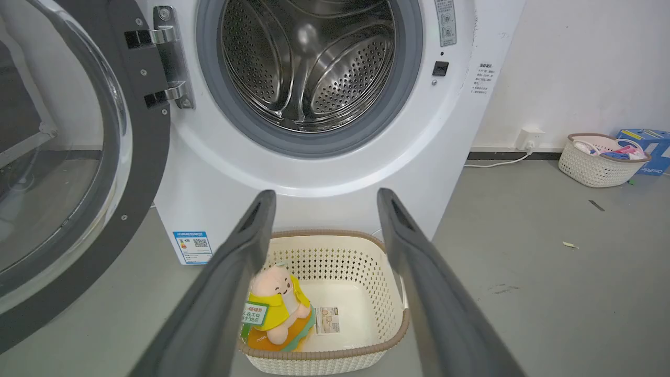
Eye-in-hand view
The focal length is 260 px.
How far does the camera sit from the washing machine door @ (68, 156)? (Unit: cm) 27.7 centimetres
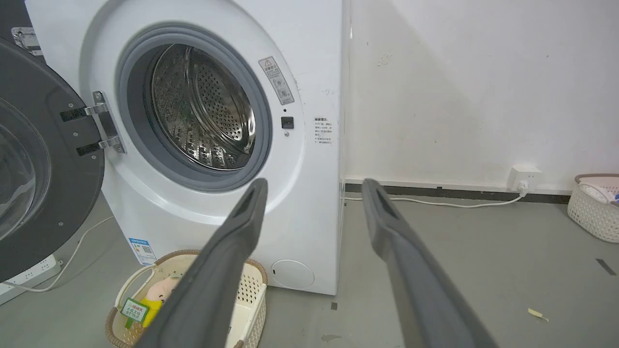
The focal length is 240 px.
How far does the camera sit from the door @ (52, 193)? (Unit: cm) 44.2 centimetres
